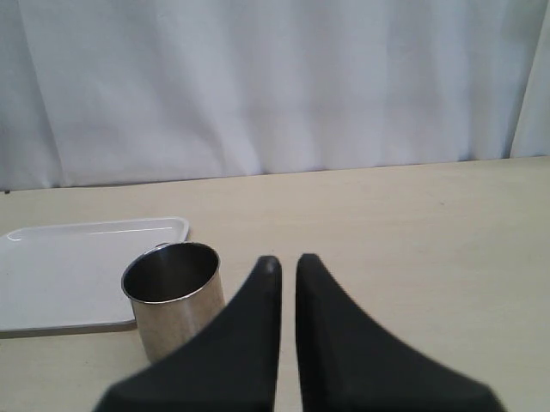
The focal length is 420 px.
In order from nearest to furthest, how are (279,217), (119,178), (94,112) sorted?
(279,217) < (94,112) < (119,178)

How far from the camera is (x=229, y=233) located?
0.559 meters

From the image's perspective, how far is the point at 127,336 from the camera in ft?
1.338

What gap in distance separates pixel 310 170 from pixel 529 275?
0.367 m

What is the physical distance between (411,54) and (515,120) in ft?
0.667

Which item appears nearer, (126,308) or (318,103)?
(126,308)

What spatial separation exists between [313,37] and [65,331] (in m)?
0.488

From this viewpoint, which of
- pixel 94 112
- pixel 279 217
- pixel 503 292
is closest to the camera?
pixel 503 292

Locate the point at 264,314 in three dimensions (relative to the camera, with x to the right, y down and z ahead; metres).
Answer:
(-0.002, 0.024, 0.082)

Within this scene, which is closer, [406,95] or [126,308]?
[126,308]

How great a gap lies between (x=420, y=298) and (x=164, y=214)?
14.81 inches

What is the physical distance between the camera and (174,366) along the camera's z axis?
6.2 centimetres

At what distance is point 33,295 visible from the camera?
1.568 feet

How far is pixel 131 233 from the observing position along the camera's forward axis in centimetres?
58.1

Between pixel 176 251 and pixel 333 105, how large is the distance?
1.232 ft

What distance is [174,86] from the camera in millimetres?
660

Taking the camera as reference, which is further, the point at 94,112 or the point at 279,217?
the point at 94,112

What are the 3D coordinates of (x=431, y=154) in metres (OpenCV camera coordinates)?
(0.259, -0.058, 0.700)

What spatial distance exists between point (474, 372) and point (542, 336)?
0.249 ft

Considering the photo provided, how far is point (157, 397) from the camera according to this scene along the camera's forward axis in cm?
5.1

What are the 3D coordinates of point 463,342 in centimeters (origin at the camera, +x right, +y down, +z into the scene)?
(16.1, 13.1, 36.3)

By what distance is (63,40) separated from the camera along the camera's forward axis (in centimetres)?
63.6

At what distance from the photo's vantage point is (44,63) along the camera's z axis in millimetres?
654
